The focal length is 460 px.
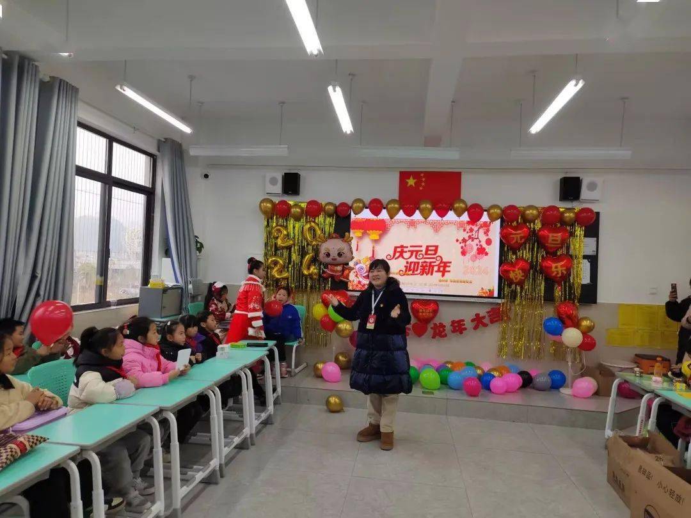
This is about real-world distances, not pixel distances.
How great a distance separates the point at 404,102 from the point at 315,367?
3.22m

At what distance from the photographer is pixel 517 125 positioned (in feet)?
18.6

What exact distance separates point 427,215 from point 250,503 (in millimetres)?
3874

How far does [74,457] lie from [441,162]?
486 cm

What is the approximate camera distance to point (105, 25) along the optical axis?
376 cm

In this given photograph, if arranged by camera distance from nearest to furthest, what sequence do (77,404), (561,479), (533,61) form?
(77,404)
(561,479)
(533,61)

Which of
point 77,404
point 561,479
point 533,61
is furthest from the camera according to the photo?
point 533,61

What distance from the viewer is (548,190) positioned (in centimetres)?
573

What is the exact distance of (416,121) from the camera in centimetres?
579

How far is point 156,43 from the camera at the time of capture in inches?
149

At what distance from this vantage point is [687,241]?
217 inches

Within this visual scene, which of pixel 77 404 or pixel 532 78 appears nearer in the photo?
pixel 77 404

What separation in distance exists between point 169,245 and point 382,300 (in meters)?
3.60

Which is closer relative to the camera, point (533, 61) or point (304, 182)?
point (533, 61)

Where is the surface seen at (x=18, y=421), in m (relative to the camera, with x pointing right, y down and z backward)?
(-1.41, 0.70, -1.98)

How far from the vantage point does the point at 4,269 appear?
3.56 metres

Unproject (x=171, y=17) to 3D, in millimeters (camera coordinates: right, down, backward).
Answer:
(-1387, -1921, -3654)

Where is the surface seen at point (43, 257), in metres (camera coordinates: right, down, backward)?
(-2.56, -0.01, -3.89)

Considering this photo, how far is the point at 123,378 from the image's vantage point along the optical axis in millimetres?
2656

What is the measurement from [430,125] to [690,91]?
103 inches

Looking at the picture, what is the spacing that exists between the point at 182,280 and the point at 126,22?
2.99m

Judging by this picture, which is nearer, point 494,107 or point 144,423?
point 144,423

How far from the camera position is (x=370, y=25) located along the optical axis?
3.47 metres
